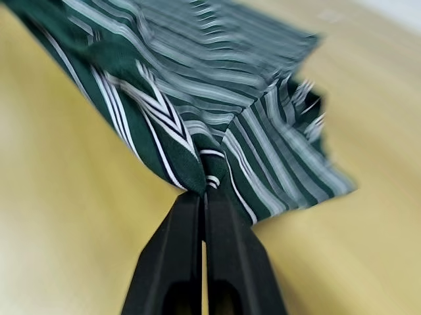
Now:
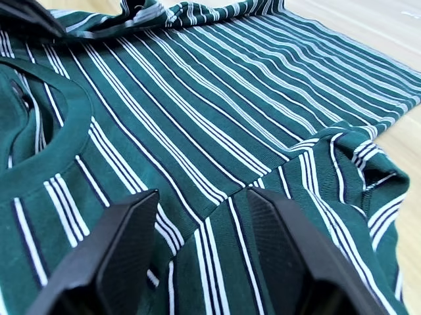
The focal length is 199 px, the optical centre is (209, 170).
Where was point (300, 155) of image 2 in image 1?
moved
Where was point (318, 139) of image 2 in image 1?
moved
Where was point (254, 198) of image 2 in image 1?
on the gripper
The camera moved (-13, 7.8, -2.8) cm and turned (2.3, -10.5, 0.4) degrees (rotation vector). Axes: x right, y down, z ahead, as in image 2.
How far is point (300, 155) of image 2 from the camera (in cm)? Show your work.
In image 1: it moved, so can't triangulate
Depth by eye ≈ 14.0 cm
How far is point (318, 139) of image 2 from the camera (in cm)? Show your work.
In image 1: it moved, so can't triangulate
Depth by eye ≈ 14.6 cm
